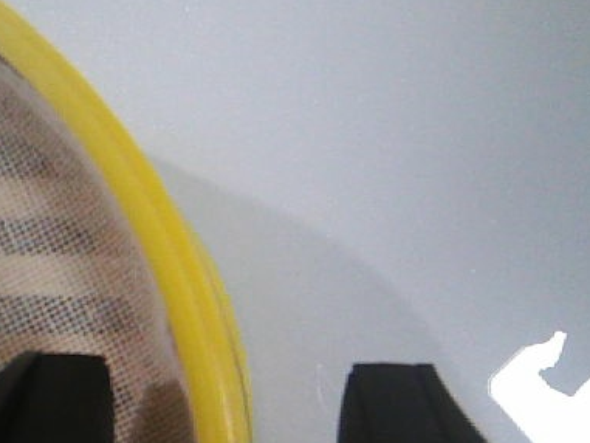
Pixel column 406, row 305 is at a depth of 23.3 centimeters.
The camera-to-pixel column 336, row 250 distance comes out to 23.5 centimeters.
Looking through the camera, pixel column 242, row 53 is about 24.3 centimeters away.
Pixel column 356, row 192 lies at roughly 23.8 centimeters from the camera.
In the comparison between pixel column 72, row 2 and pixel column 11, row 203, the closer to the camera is pixel column 11, row 203.
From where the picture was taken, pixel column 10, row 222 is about 18.4 centimeters away.
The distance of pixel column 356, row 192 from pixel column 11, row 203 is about 10.5 centimeters.
